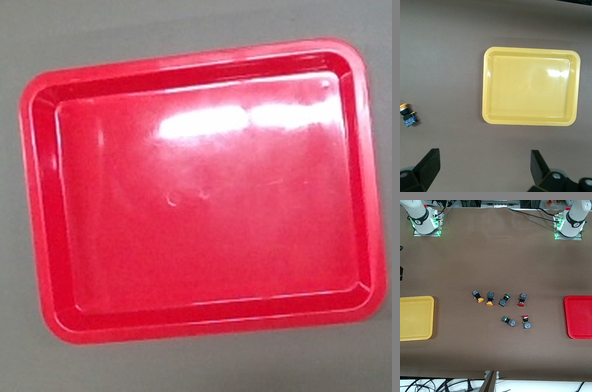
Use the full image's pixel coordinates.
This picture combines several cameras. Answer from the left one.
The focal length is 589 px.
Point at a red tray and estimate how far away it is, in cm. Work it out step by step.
Position in the image: (206, 188)
Endpoints: (30, 212), (377, 176)
Apparent size = √((377 − 30)² + (212 − 176)²) = 349 px
Physical size ≈ 33.2 cm
Distance from the camera = focal length × physical size / apparent size = 589 × 33.2 / 349 = 56.0 cm
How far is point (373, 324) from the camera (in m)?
0.571
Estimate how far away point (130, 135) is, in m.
0.581
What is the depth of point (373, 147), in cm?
53.9
